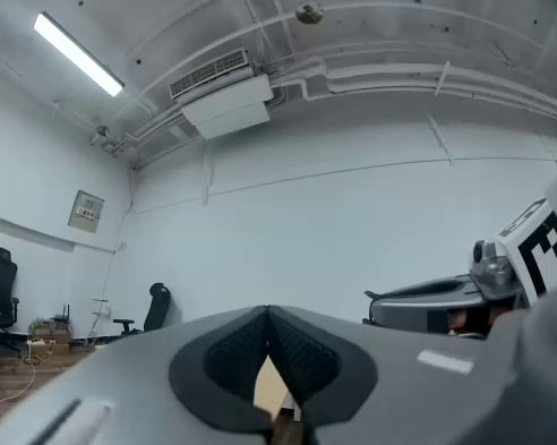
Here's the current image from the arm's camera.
Q1. Point (223, 163) to point (163, 245), how far, in metres? Leave out the unit.
A1. 1.34

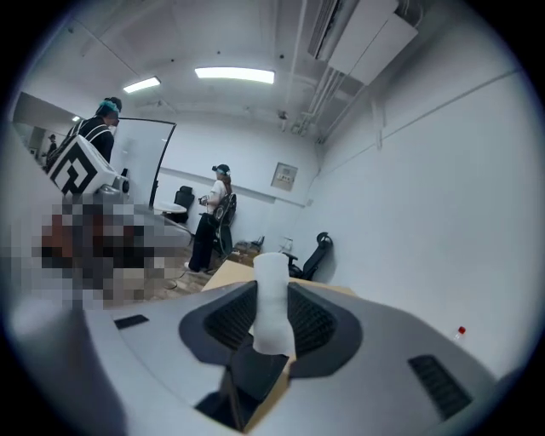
Q2. Point (343, 192) to point (262, 209), how far, in metres? Leave out the unit.
A2. 1.84

